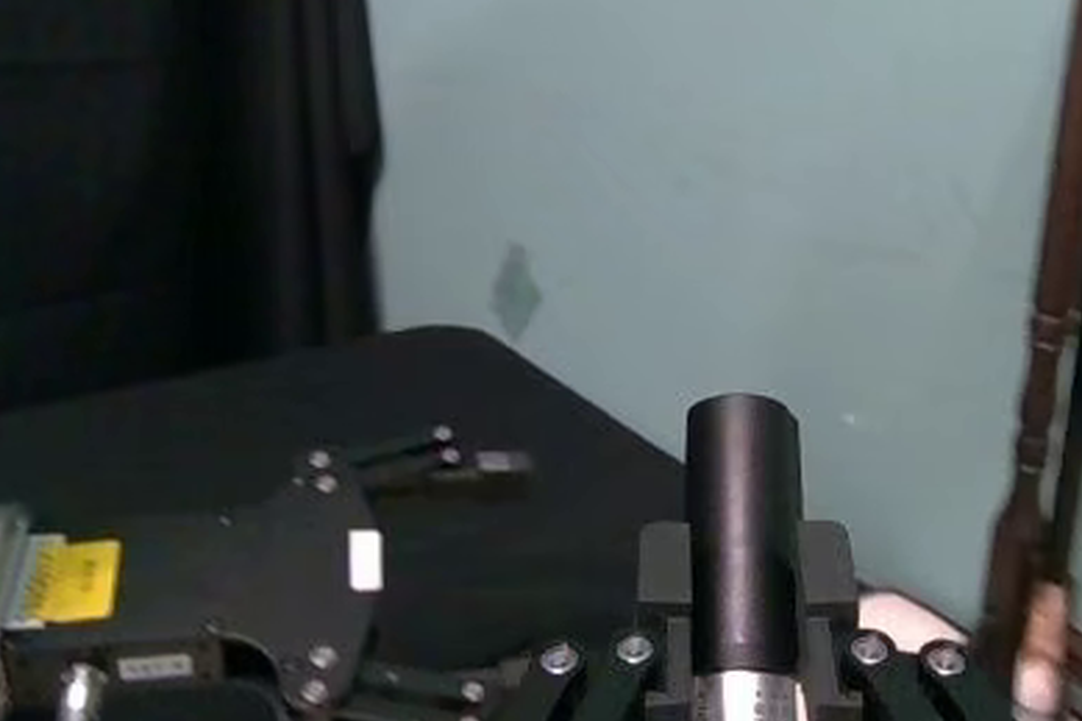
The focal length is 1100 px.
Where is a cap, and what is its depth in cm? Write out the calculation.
Location: (749, 499)
Edge pixels: (744, 393), (744, 669)
Apparent span = 669 − 393 = 276 px
Actual span ≈ 4.0 cm
Distance from the camera = focal length × actual span ÷ apparent span = 1100 × 4.0 ÷ 276 = 15.9 cm
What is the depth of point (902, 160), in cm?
49.5
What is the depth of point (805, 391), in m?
0.564
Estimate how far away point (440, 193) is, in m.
0.842
